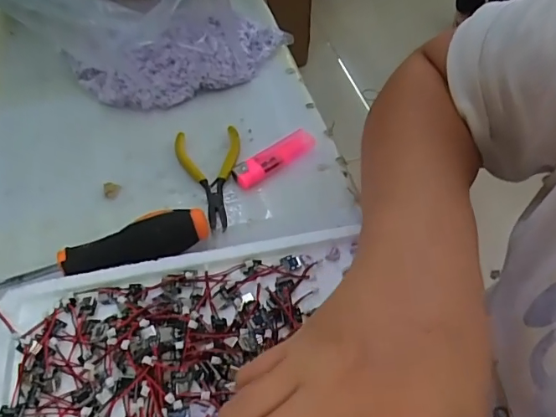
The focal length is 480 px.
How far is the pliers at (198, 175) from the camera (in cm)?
39.3
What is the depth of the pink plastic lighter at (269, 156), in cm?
40.7
